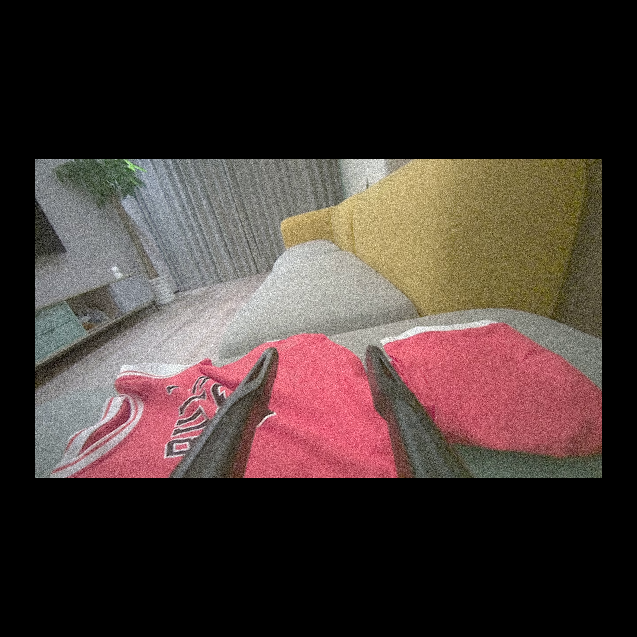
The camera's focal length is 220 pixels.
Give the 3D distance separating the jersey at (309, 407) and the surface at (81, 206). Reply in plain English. A straight line from the jersey at (309, 407) to the surface at (81, 206) would be 3.589 m long.
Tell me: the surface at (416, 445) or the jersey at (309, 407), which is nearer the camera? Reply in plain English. Measured from the camera, the closer of the surface at (416, 445) and the jersey at (309, 407) is the surface at (416, 445).
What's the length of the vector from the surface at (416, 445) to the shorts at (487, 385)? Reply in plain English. The 3D distance between the surface at (416, 445) and the shorts at (487, 385) comes to 0.165 m.
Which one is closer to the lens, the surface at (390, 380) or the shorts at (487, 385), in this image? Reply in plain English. Between the surface at (390, 380) and the shorts at (487, 385), the one that comes first in depth is the surface at (390, 380).
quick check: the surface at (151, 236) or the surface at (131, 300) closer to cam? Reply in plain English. Comparing the surface at (151, 236) and the surface at (131, 300), the smaller distance from the camera belongs to the surface at (131, 300).
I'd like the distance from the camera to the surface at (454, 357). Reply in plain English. From where the picture was taken, the surface at (454, 357) is about 0.219 m away.
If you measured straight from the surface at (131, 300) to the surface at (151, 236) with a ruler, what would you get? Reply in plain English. A straight line from the surface at (131, 300) to the surface at (151, 236) would be 1.519 m long.
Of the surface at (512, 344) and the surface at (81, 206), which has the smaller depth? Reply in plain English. Of the surface at (512, 344) and the surface at (81, 206), the shallower in depth is the surface at (512, 344).
